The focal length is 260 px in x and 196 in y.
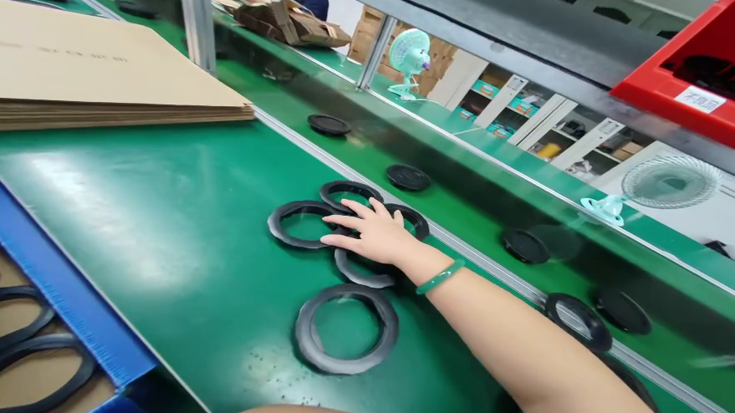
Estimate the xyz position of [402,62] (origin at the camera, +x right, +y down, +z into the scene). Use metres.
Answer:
(0.160, -0.851, 1.136)

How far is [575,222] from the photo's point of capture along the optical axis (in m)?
0.955

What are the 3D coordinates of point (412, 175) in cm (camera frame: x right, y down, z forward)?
(11.3, -10.0, 62.8)

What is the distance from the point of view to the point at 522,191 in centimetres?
91.8

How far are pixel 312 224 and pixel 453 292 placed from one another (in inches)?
10.12

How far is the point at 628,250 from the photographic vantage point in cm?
77.7

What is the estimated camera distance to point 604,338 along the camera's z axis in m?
0.395

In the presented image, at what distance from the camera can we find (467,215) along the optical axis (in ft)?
1.934

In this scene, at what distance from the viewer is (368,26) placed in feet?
4.754

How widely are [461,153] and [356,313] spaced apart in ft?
2.551

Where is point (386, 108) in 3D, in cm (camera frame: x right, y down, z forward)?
(8.2, -51.6, 102.8)

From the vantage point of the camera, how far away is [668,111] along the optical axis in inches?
9.04

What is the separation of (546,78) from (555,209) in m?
0.836

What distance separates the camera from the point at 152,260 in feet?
2.671

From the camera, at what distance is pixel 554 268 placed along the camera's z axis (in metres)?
0.537

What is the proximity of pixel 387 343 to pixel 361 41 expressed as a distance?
6.272 ft
